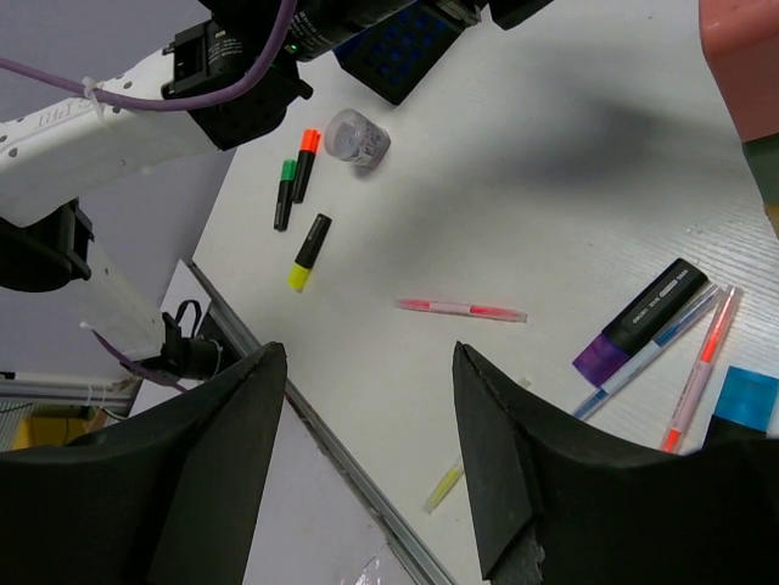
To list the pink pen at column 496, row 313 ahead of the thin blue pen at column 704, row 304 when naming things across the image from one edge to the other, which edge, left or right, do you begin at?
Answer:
Left
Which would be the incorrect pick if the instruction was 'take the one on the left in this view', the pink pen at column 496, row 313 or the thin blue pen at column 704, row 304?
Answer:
The thin blue pen
